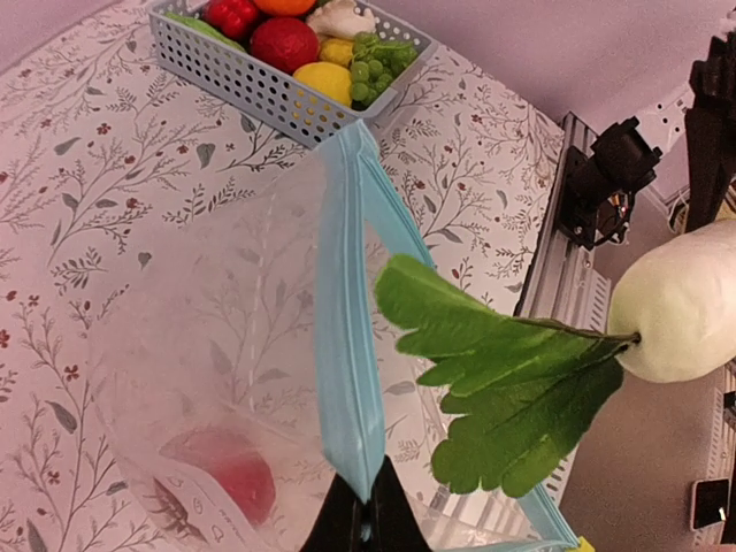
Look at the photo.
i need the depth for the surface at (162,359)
11 in
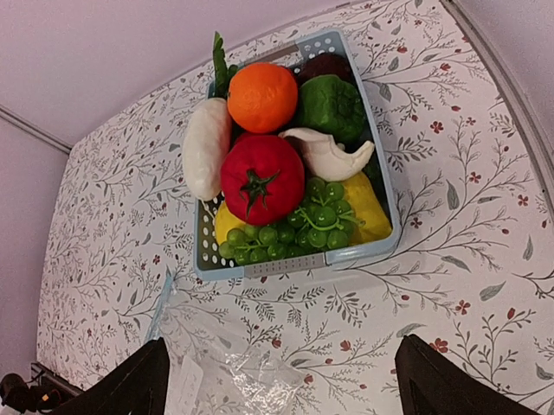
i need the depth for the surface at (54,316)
22 in
